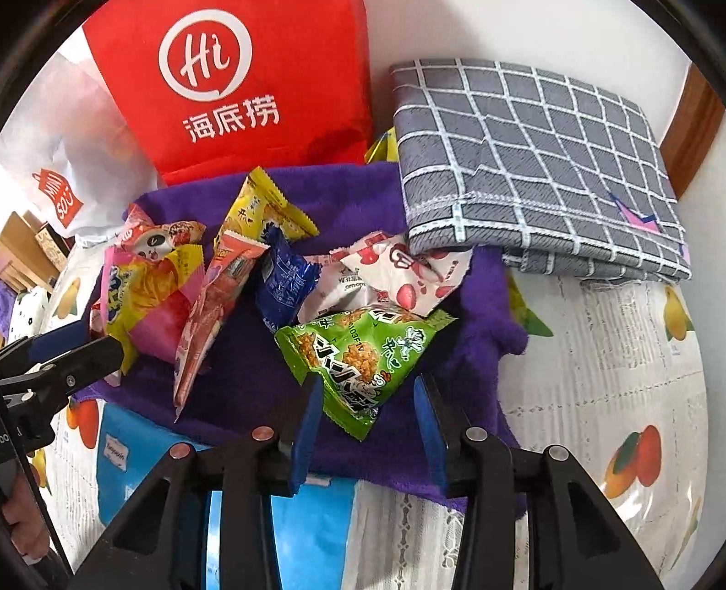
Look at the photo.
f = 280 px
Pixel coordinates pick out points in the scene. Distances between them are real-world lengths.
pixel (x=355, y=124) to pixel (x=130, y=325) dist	0.22 meters
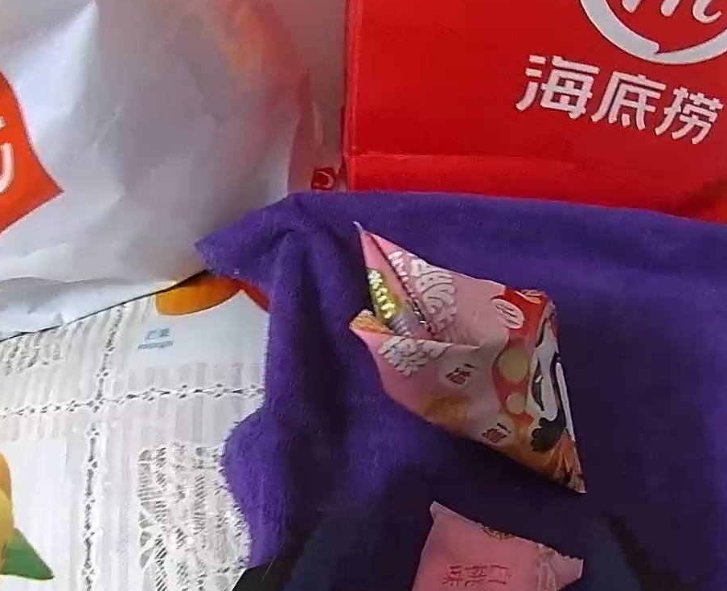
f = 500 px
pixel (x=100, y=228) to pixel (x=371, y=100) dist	0.11 meters
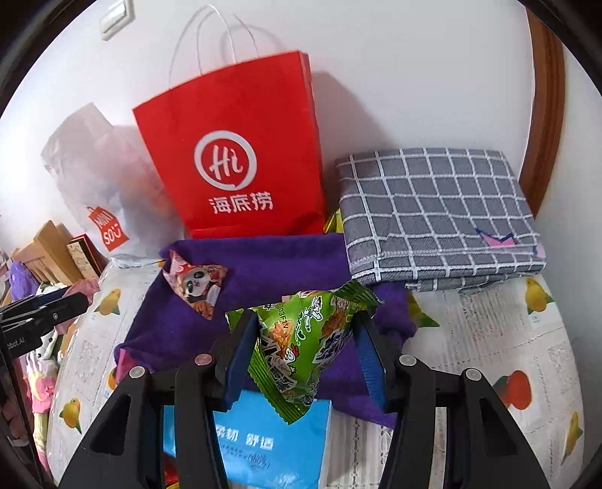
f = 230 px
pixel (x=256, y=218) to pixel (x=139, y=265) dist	0.28 meters
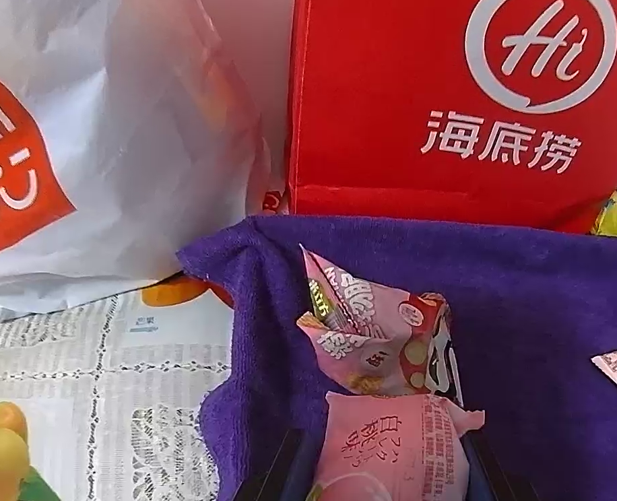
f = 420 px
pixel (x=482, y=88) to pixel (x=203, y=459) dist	0.22 meters
